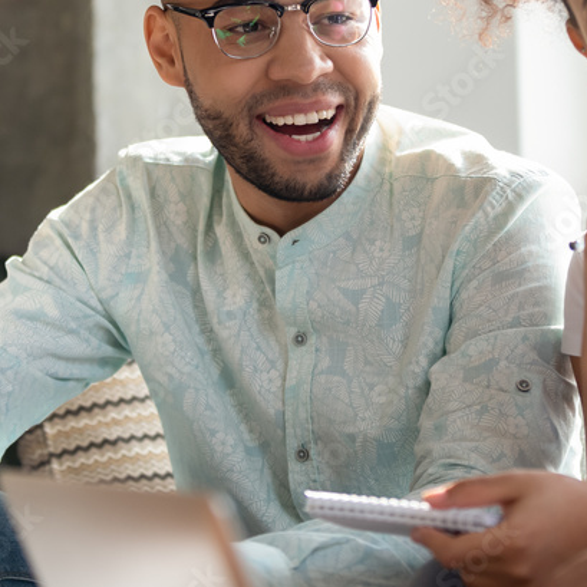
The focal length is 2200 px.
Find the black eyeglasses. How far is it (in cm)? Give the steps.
Location: (267, 20)
Opposite edges: (164, 6), (376, 9)
Span in pixels = sqrt((376 - 164)**2 + (9 - 6)**2) = 212 px
Physical span ~ 14.2 cm
Distance = focal length * physical span / span in pixels = 2200 * 14.2 / 212 = 147.4 cm
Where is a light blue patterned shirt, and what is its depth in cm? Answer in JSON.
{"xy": [253, 355], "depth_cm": 148.5}
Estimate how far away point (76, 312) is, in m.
1.545
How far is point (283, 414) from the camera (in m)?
1.471
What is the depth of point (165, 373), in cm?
151.1
